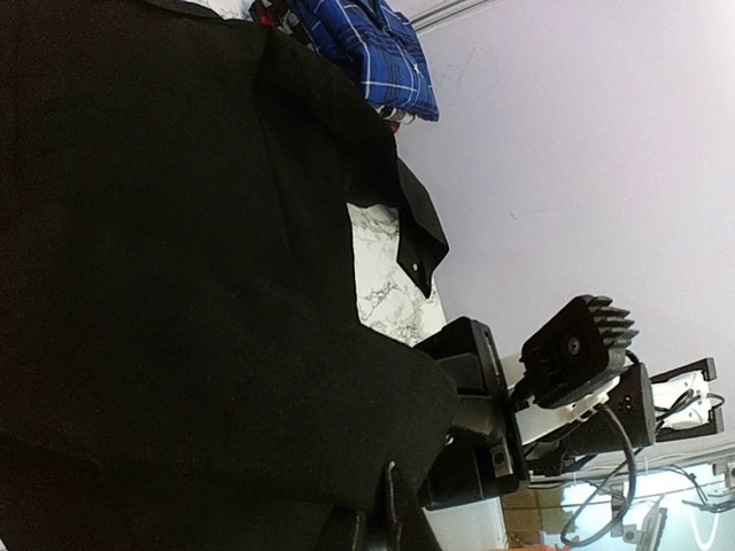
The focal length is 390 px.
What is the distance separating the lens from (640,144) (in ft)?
1.809

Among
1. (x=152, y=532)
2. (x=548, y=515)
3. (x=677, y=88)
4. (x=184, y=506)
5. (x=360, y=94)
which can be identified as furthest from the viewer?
(x=548, y=515)

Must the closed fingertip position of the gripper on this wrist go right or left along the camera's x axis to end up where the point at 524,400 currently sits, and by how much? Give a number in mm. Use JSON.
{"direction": "right", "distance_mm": 78}

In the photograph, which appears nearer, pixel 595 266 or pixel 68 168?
pixel 68 168

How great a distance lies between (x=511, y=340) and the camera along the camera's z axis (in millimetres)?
733

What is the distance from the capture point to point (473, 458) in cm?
18.6

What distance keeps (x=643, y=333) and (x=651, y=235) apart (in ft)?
0.589

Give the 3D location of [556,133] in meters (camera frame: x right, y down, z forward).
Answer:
(0.336, -0.276, 0.627)

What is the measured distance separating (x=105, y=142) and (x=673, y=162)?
0.802 m

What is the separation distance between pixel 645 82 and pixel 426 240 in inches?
20.54

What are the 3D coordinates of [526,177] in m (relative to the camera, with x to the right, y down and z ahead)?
(0.284, -0.198, 0.670)

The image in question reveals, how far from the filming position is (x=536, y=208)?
0.671 m

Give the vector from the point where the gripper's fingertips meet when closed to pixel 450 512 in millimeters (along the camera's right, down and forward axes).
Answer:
(133, 350, 500)

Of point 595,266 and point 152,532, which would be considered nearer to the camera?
point 152,532

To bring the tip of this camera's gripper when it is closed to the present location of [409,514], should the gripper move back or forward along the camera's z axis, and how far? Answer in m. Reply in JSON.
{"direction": "back", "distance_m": 0.025}

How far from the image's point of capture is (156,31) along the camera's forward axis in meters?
0.276

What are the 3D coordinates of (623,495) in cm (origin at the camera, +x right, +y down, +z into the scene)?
(54.6, 46.6, 64.4)

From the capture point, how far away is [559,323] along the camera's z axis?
0.159m

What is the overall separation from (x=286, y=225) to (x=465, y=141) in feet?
1.531

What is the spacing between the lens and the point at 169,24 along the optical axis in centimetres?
28.7

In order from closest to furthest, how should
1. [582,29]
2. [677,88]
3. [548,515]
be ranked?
[677,88] → [582,29] → [548,515]

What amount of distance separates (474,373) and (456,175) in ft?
2.017

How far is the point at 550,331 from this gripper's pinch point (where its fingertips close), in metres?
0.111

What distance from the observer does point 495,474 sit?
178 mm

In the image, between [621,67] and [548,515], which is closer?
[621,67]

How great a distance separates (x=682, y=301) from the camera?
552mm

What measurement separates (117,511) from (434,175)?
0.741 meters
